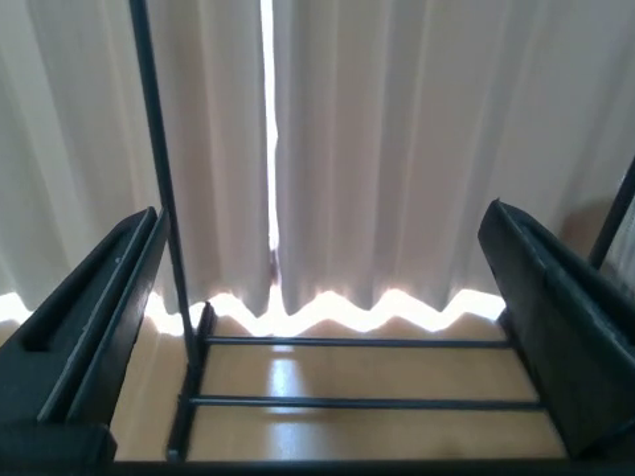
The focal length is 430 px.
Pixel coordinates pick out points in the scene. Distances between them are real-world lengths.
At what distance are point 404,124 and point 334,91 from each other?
0.151 metres

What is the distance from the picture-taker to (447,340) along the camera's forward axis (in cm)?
103.1

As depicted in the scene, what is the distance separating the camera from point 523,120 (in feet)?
2.820

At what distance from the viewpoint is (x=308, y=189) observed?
0.909 metres

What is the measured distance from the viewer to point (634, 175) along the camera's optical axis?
0.681 metres

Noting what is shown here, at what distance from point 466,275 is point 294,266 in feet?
1.372

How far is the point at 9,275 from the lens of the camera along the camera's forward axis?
99.6cm

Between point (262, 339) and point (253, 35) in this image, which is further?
point (262, 339)

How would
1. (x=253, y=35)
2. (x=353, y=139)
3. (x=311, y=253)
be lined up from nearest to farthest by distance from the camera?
(x=253, y=35) < (x=353, y=139) < (x=311, y=253)

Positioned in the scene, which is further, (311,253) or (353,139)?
(311,253)

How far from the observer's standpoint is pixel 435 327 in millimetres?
1073

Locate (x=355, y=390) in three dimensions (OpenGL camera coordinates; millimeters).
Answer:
(77, -322, -917)

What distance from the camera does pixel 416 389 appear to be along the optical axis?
927 mm

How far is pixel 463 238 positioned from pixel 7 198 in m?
1.007

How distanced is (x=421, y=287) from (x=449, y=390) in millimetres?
246

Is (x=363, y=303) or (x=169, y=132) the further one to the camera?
(x=363, y=303)

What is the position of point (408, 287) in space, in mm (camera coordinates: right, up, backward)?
(219, -122, -1079)

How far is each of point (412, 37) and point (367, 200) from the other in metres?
0.316

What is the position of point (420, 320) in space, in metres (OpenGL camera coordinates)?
(0.249, -0.203, -1.082)

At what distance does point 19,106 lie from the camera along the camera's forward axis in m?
0.815

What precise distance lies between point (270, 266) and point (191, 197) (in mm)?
241

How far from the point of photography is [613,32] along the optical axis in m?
0.767

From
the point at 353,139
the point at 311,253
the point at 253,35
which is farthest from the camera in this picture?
the point at 311,253
